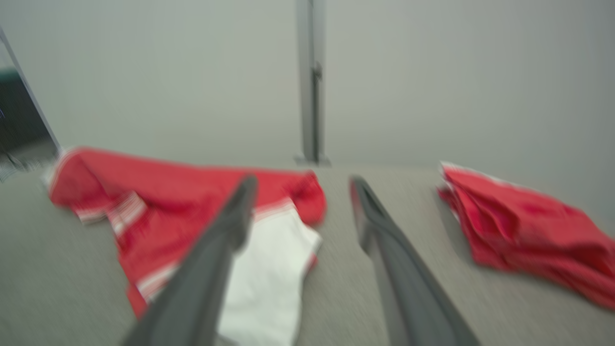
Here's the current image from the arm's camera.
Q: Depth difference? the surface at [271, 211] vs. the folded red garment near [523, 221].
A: Roughly 68 millimetres farther from the camera.
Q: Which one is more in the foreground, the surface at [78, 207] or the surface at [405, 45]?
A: The surface at [78, 207] sits closer.
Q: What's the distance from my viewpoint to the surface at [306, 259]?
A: Roughly 196 millimetres from the viewpoint.
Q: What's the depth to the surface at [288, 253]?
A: About 200 millimetres from the camera.
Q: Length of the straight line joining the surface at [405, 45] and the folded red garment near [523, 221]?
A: 500 millimetres
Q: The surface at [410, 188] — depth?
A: Estimated at 341 millimetres.
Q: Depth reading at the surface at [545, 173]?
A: It's 619 millimetres away.
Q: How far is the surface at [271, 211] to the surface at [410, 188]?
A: Just about 211 millimetres.
